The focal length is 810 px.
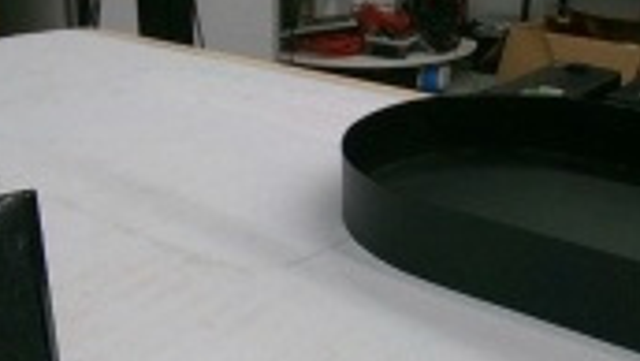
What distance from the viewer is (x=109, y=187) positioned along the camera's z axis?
14.43 inches

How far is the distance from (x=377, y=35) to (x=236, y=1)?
2.216ft

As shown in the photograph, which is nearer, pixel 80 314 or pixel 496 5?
pixel 80 314

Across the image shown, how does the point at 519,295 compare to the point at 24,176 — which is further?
the point at 24,176

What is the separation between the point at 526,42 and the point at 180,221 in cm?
246.4

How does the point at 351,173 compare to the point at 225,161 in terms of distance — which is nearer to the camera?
the point at 351,173

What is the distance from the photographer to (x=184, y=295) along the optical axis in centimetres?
27.3

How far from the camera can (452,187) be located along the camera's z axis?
1.196 feet

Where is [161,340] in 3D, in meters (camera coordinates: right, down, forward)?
(-0.048, 0.049, 0.247)

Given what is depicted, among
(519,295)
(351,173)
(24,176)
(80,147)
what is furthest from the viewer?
(80,147)

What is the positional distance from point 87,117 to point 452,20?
3.013m

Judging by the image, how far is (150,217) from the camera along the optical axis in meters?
0.334

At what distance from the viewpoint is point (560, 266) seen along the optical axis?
247 mm

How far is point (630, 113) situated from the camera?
1.219 feet

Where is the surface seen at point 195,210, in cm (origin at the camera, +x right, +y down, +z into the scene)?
(-5.2, 1.3, 34.2)

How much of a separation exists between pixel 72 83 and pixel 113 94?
0.045 metres

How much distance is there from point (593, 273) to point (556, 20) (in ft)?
8.948

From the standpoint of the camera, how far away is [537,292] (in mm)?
255

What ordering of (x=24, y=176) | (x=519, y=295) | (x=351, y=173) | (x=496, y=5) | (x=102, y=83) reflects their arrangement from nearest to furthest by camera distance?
1. (x=519, y=295)
2. (x=351, y=173)
3. (x=24, y=176)
4. (x=102, y=83)
5. (x=496, y=5)

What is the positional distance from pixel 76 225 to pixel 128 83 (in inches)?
9.37

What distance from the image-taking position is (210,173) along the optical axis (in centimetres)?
38.4

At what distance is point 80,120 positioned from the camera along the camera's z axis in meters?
0.467

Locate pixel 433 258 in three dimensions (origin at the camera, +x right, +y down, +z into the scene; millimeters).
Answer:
(39, 27, 278)
